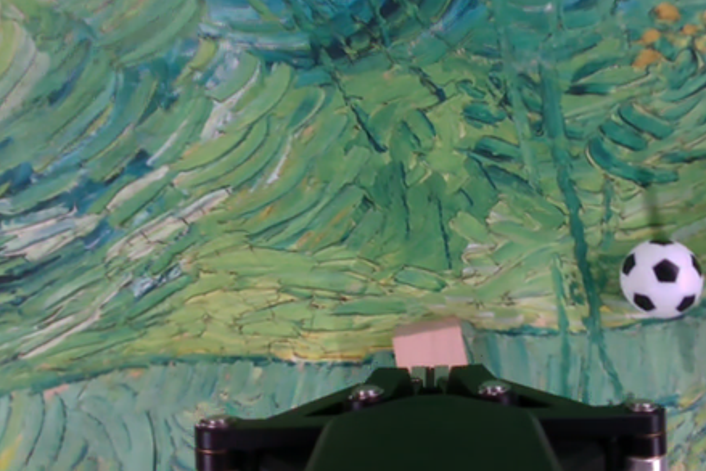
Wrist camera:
(1) Estimate how far from the lens the black-and-white mini ball is.
Solution: Approximately 317mm
(2) Do you know how wide the black-and-white mini ball is?
Solution: Approximately 35mm
